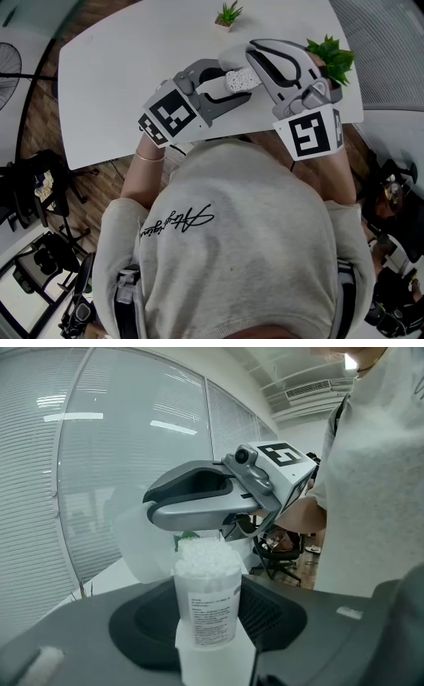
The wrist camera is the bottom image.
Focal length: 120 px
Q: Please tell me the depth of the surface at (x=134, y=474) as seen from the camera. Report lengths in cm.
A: Approximately 61.0 centimetres.
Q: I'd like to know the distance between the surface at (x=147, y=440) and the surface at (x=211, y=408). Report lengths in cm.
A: Approximately 75.6 centimetres.
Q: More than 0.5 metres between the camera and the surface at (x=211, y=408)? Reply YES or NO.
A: YES.
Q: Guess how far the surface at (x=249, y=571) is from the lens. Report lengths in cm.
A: Approximately 155.5 centimetres.
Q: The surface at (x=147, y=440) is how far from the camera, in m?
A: Approximately 0.628 metres.
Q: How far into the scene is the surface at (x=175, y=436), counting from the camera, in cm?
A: Approximately 74.8 centimetres.
